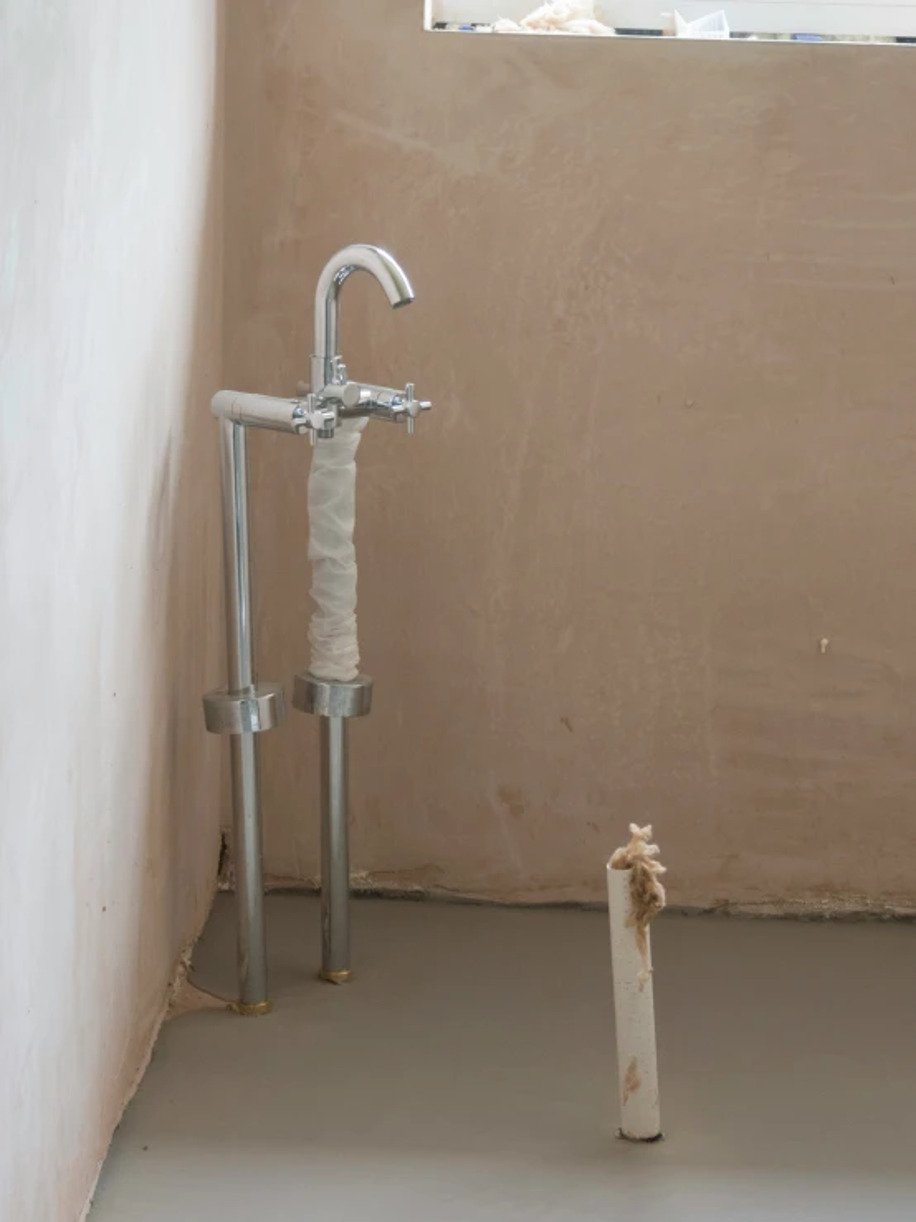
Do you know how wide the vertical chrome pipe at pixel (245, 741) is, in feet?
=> 0.1ft
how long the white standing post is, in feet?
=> 1.1ft
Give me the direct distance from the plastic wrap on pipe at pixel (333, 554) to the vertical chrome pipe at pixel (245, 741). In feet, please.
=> 0.8ft
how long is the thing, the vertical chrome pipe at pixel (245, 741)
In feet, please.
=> 2.2ft
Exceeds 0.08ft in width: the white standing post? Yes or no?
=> yes
